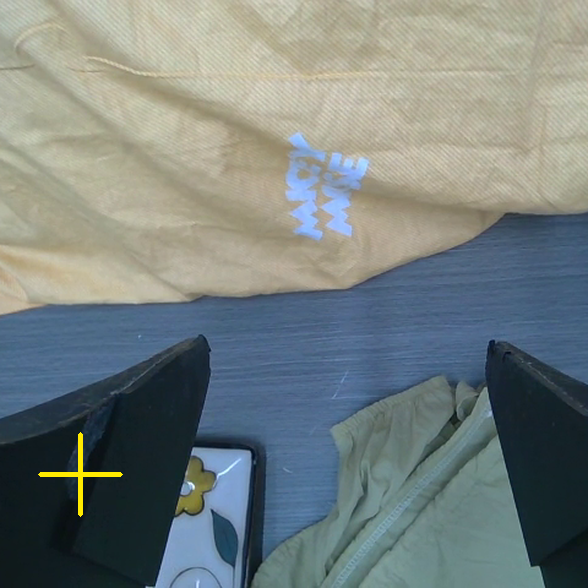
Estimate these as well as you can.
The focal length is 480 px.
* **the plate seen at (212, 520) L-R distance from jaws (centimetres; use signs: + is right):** -11
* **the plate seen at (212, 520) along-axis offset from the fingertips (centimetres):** 2
